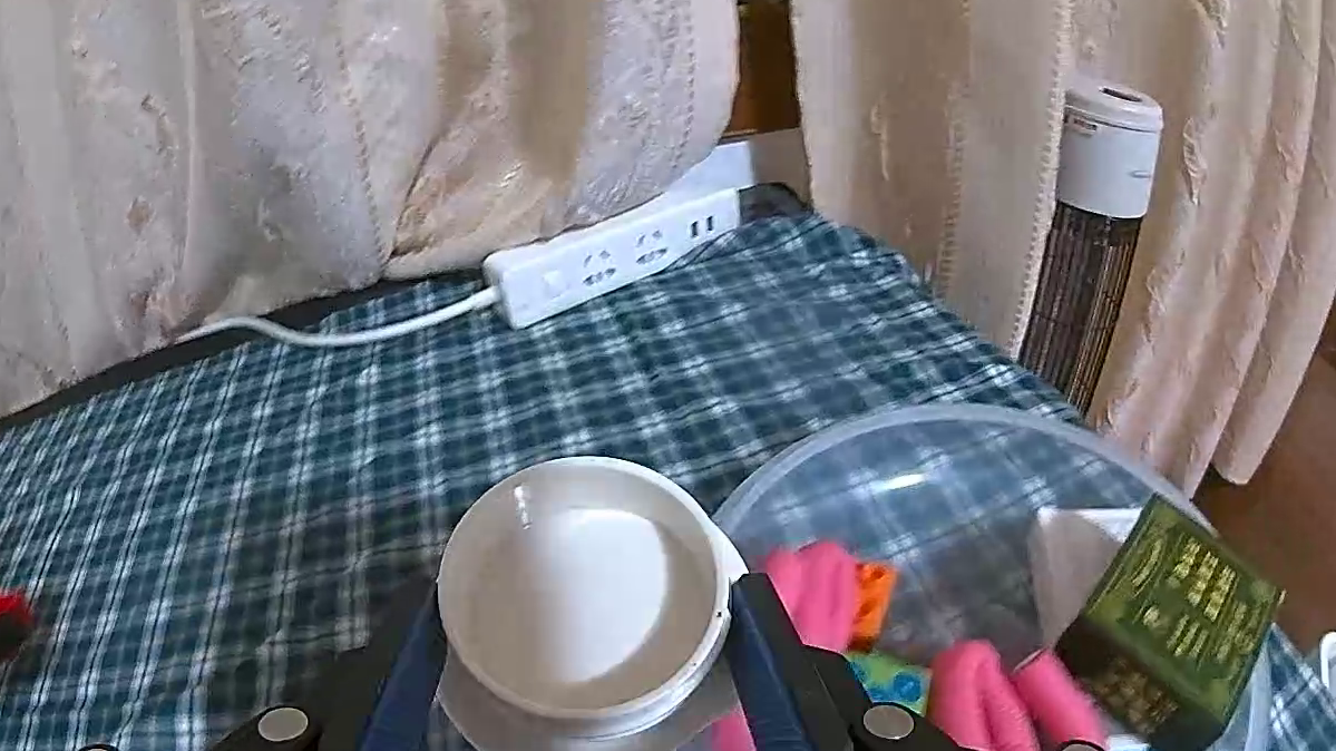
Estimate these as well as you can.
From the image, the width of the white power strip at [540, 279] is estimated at 1.8 inches.
